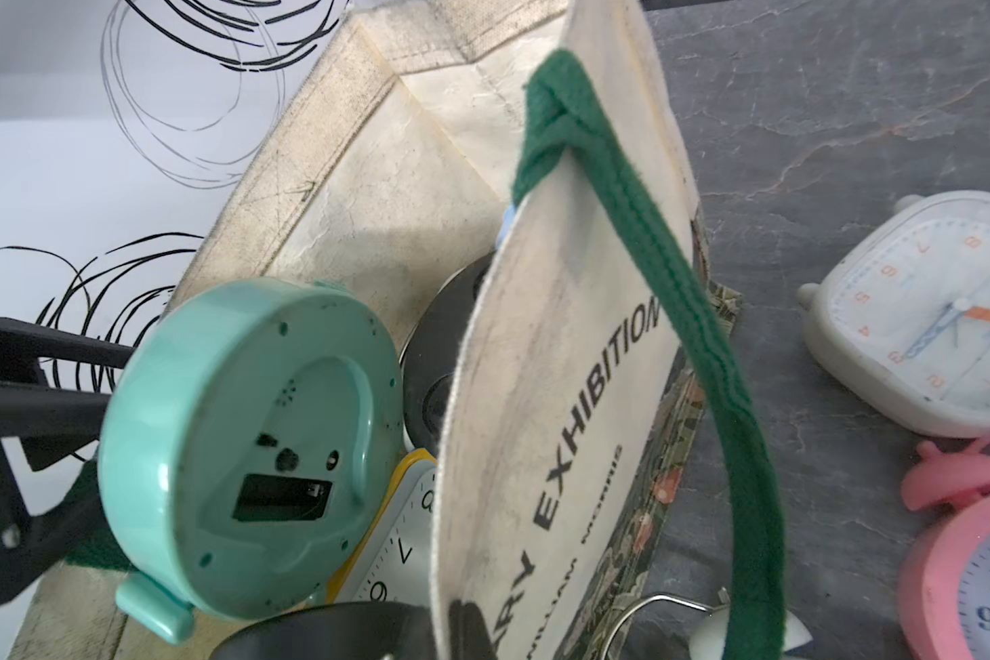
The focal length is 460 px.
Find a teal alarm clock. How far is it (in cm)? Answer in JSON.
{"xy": [194, 450], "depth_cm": 13.2}
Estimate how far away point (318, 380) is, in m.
0.18
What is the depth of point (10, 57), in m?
0.41
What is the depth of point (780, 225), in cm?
29.3
